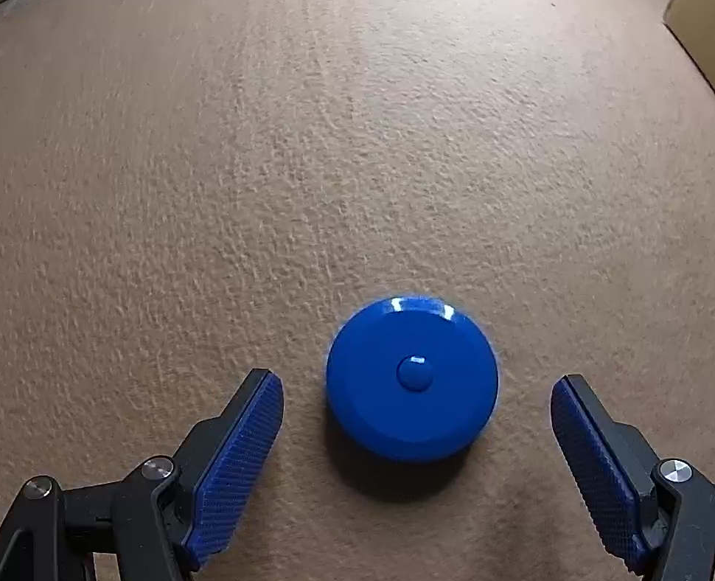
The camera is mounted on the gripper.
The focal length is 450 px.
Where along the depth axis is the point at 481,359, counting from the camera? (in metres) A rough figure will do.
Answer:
0.12
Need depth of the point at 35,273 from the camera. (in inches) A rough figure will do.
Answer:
6
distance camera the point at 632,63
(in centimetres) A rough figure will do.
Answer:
22
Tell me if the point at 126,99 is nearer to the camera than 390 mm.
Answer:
Yes.
